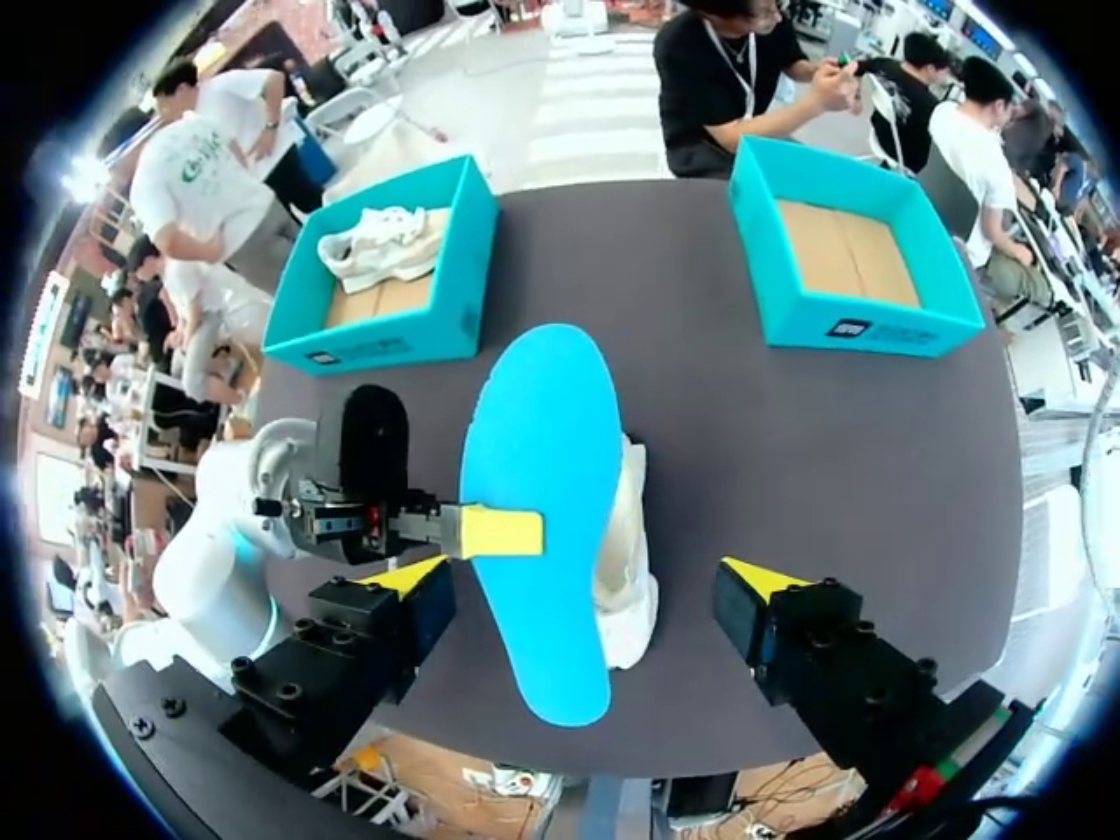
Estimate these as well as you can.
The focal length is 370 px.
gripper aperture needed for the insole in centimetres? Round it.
~8 centimetres

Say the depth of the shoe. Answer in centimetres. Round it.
~34 centimetres

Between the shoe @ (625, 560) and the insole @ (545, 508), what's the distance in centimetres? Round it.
~19 centimetres

